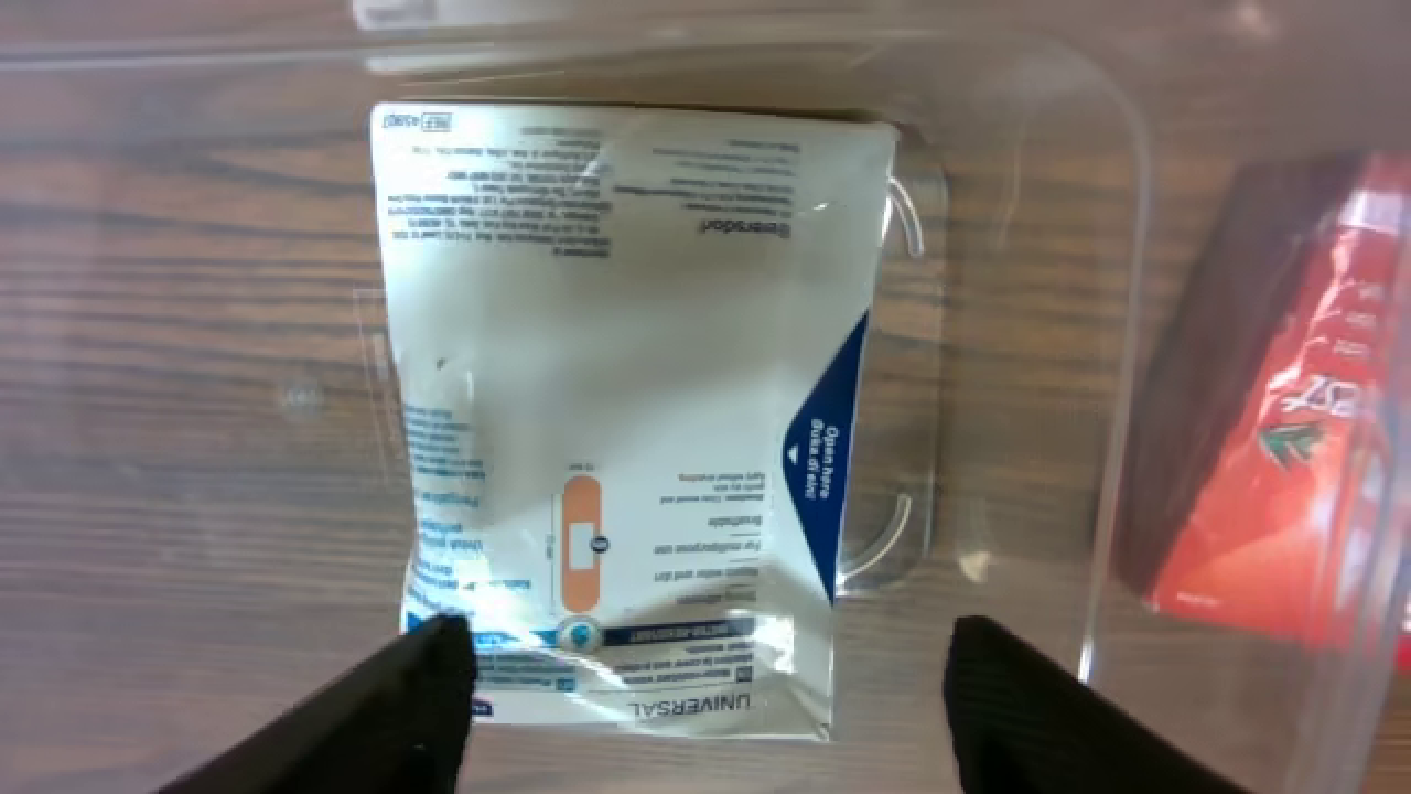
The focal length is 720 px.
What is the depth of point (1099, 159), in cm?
14.6
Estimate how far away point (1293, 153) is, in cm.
14.3
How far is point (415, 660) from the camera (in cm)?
7.9
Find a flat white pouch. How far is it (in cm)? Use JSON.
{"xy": [629, 351], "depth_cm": 11.5}
